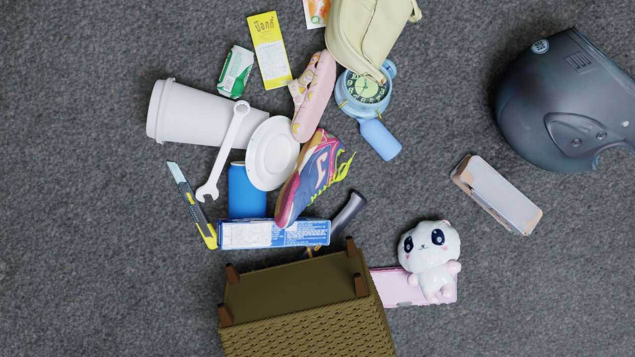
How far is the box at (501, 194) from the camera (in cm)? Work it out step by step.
Edges: (458, 163), (533, 228)
Physical span across the view ≈ 22.1 cm
Span in the image = √((533 - 458)² + (228 - 163)²) = 99 px
Focal length ≈ 460 px
Depth = focal length · physical span / span in the image = 460 · 22.1 / 99 = 102.7 cm
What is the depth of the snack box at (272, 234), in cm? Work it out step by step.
Edges: (216, 234), (330, 231)
Physical span across the view ≈ 22.7 cm
Span in the image = √((330 - 216)² + (234 - 231)²) = 114 px
Depth = focal length · physical span / span in the image = 460 · 22.7 / 114 = 91.6 cm
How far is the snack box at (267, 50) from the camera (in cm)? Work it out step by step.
Edges: (261, 13), (279, 87)
Physical span across the view ≈ 15.7 cm
Span in the image = √((279 - 261)² + (87 - 13)²) = 76 px
Depth = focal length · physical span / span in the image = 460 · 15.7 / 76 = 95.0 cm
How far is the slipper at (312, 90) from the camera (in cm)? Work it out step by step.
Edges: (327, 50), (291, 132)
Physical span across the view ≈ 18.2 cm
Span in the image = √((327 - 291)² + (132 - 50)²) = 90 px
Depth = focal length · physical span / span in the image = 460 · 18.2 / 90 = 93.0 cm
